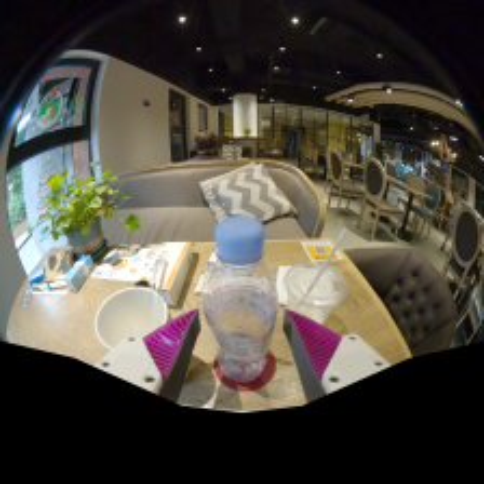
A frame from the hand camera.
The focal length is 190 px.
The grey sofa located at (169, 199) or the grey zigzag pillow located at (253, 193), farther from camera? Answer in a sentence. The grey sofa is the farther one.
